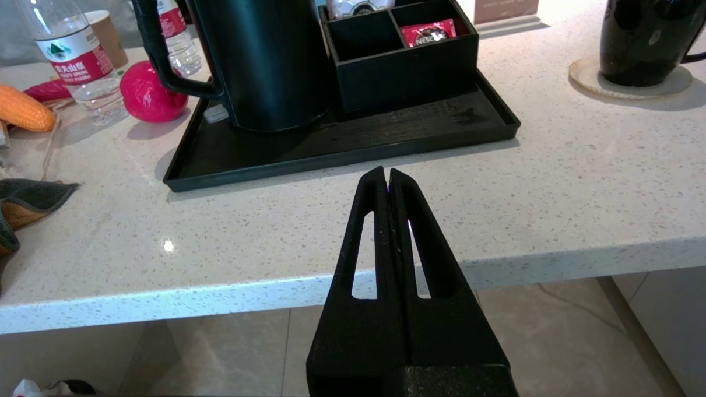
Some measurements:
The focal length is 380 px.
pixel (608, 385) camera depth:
35.2 inches.
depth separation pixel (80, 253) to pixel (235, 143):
3.8 inches.
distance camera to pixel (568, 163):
13.5 inches.
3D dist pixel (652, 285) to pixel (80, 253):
43.6 inches.
